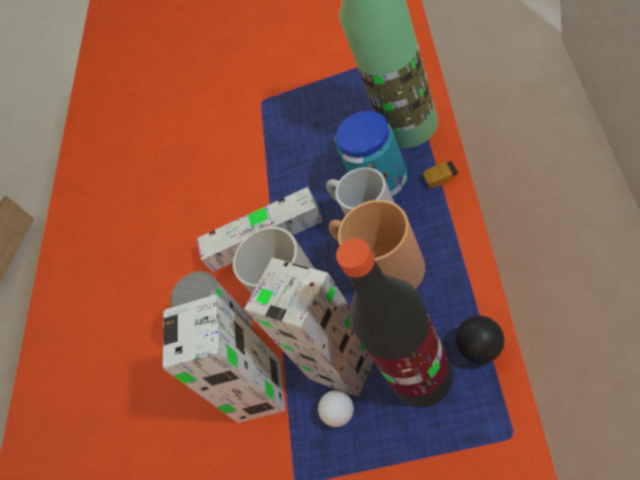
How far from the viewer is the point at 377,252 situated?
3.035ft

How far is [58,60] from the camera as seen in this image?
8.684ft

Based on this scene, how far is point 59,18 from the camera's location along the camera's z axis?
2.827 m

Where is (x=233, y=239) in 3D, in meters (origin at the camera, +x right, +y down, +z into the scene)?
(-0.129, -0.001, 0.980)

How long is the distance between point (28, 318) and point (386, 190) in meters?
0.635

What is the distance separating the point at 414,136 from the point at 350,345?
0.372m

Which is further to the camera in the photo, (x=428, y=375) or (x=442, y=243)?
(x=442, y=243)

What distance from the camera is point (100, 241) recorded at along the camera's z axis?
1128mm

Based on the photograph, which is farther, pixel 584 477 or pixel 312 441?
pixel 584 477

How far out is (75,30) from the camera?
2.729 meters

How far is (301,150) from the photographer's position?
108.5 centimetres

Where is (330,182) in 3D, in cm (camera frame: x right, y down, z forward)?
(1.5, -8.1, 92.9)

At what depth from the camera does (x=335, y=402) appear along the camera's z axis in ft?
2.576

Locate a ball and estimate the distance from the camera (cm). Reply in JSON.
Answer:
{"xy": [480, 339], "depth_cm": 75.5}

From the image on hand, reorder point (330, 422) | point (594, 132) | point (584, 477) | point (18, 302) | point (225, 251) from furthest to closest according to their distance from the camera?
point (18, 302), point (594, 132), point (584, 477), point (225, 251), point (330, 422)

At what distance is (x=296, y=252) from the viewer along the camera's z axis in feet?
2.747

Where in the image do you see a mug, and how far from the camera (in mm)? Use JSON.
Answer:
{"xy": [384, 237], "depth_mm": 914}

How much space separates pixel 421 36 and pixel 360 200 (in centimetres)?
36.4

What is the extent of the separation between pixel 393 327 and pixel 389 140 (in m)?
0.349
